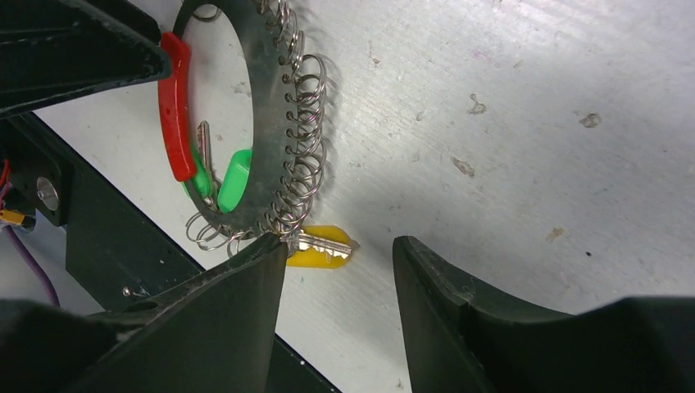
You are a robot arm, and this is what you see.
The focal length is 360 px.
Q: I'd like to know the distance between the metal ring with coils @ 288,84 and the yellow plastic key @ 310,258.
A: It's about 8.8 cm.
